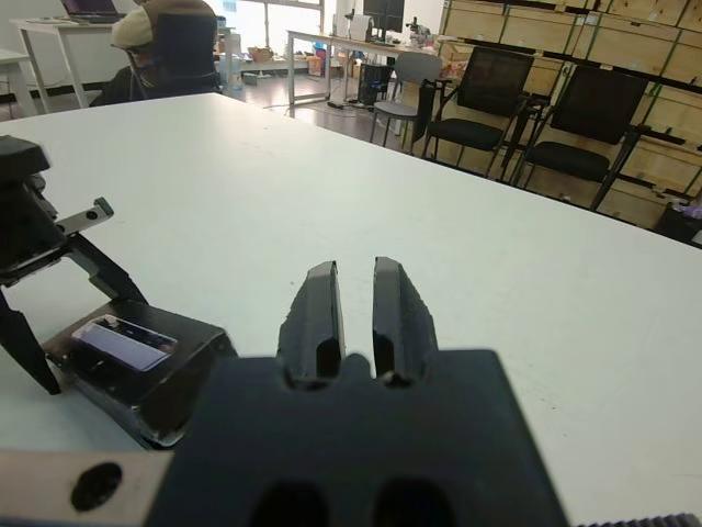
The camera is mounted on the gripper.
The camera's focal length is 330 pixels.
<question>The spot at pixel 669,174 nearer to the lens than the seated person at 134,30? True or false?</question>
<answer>false</answer>
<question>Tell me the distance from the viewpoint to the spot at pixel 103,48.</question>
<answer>114.5 in</answer>
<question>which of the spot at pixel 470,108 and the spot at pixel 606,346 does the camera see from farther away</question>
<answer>the spot at pixel 470,108</answer>
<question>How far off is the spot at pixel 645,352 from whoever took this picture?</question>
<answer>11.3 in</answer>
